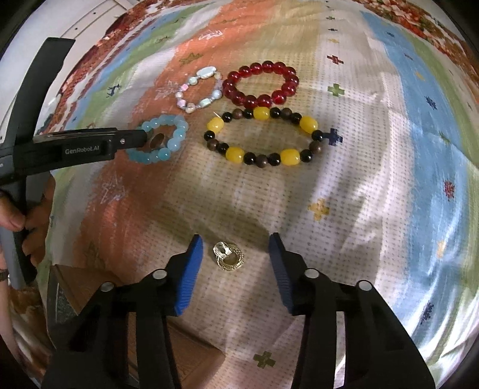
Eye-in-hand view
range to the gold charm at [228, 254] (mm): 122
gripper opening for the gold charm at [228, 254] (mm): 18
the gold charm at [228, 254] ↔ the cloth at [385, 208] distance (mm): 120
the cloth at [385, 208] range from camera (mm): 103
